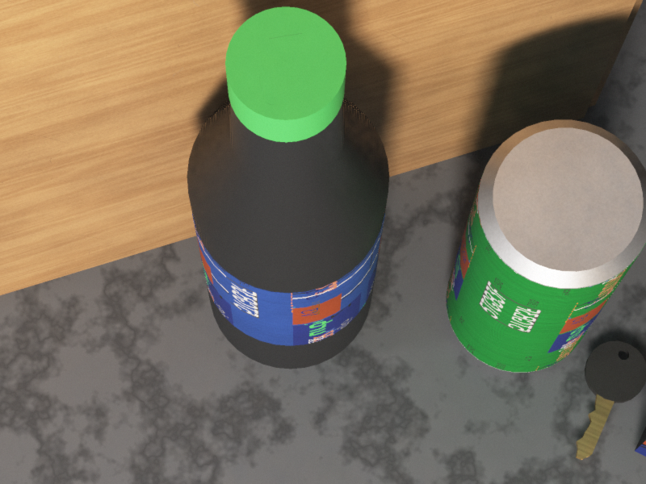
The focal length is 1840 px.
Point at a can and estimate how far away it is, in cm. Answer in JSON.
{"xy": [546, 244], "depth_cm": 54.5}
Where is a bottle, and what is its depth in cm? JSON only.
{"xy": [288, 194], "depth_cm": 50.6}
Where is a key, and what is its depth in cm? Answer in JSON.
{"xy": [610, 386], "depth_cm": 66.7}
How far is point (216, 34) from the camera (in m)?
0.505
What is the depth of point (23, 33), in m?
0.465
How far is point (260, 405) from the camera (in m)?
0.667
